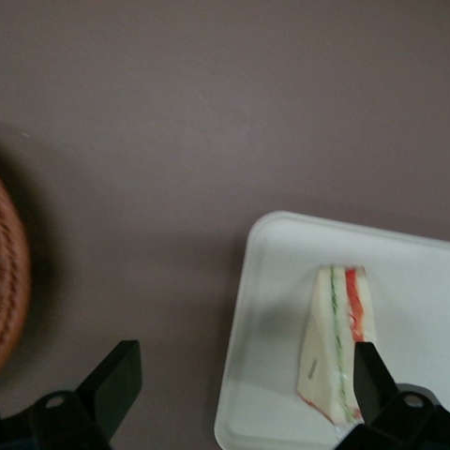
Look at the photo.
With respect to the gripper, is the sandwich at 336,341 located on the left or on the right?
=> right
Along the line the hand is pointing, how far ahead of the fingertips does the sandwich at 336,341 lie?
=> approx. 15.0 centimeters
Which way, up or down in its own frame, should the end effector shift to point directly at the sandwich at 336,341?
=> down
